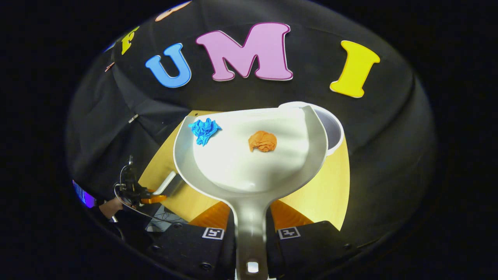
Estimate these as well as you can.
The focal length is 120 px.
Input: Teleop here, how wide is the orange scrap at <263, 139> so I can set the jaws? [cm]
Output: The orange scrap at <263, 139>: about 4.1 cm.
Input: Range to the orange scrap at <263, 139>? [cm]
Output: Its depth is about 18.0 cm.
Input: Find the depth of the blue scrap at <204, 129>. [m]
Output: Looks like 0.191 m.
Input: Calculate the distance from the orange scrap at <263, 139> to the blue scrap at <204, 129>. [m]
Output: Estimated: 0.095 m.
